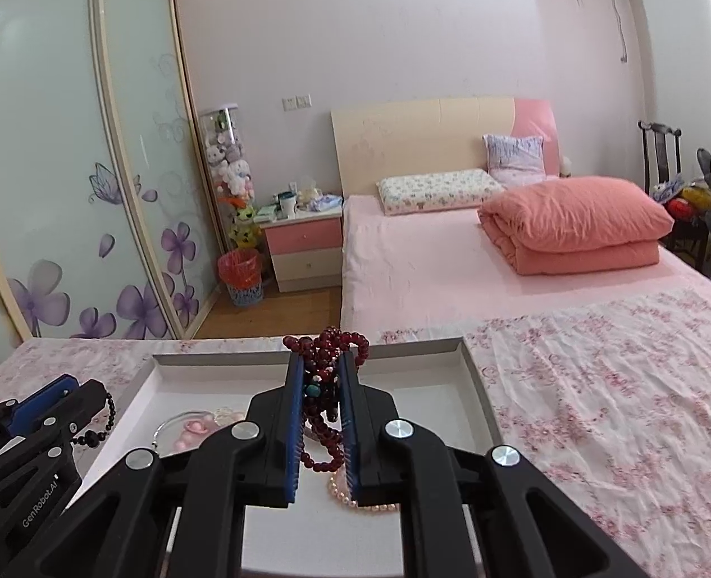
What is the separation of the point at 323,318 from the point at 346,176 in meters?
0.877

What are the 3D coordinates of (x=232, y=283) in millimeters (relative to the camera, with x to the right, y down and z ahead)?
(-712, -30, 1921)

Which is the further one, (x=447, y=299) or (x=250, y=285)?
(x=250, y=285)

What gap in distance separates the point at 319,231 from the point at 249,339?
154.6 centimetres

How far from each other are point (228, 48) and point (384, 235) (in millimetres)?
1583

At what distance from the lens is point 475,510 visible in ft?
0.216

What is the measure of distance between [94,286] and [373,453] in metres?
1.401

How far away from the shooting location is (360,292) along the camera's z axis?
110.1 centimetres

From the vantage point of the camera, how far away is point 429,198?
1669 millimetres

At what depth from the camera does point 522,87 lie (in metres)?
1.819

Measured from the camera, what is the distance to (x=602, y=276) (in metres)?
0.969

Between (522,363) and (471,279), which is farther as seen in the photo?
(471,279)

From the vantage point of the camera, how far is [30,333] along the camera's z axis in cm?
67.8

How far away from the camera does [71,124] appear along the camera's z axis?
2.883 feet

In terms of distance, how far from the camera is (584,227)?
0.925 metres

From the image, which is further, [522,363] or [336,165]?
[336,165]

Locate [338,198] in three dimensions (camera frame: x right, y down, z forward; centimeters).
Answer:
(-9.7, -54.1, 201.5)

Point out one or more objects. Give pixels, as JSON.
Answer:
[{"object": "pearl strand", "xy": [338, 492]}]
